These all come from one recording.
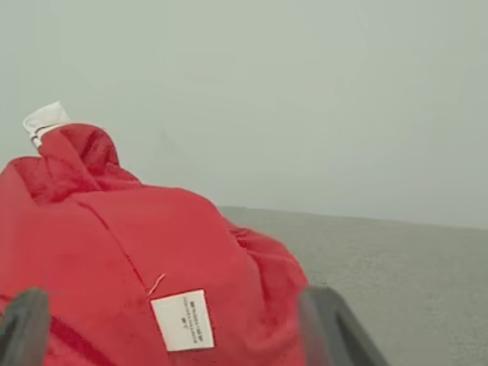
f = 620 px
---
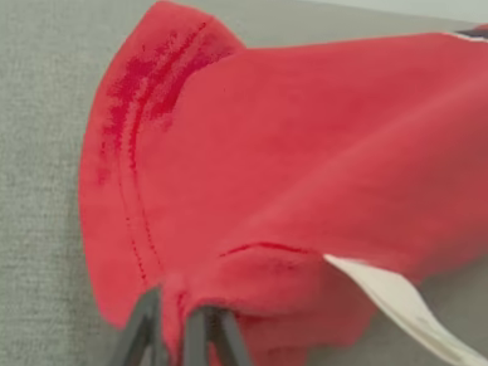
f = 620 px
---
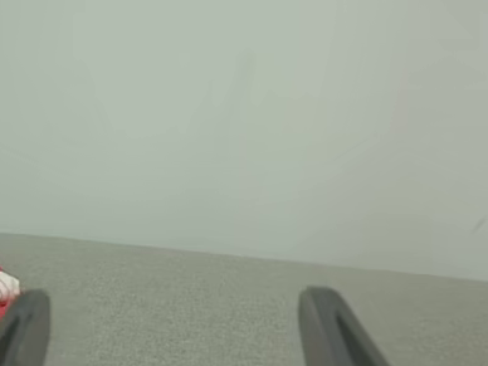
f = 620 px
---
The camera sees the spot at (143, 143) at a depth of 0.647 m.
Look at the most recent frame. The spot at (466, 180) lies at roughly 0.669 m from the camera.
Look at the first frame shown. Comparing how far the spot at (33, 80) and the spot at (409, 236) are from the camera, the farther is the spot at (33, 80).
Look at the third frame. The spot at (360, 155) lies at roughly 0.659 m from the camera.
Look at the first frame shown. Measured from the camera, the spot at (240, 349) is 0.291 m away.
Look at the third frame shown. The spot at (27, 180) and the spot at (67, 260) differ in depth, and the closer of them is the spot at (67, 260).
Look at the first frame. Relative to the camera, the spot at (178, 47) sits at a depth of 0.710 m.
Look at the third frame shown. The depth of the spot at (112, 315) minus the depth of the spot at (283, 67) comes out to -0.264 m.
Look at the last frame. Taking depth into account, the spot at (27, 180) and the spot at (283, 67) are 0.295 m apart.
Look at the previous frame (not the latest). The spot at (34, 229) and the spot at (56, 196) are 0.018 m apart.
